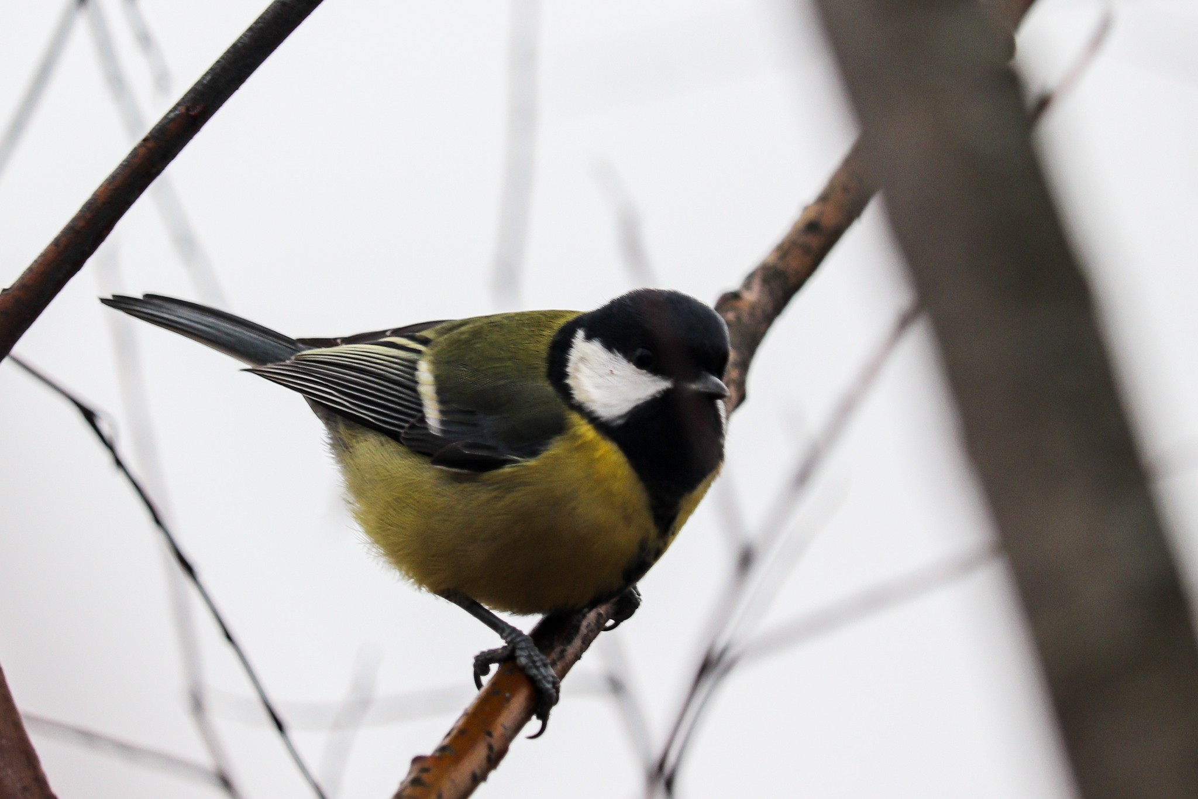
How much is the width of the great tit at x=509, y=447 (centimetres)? roughly 6.7 cm
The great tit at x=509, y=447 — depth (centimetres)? roughly 30.4 cm
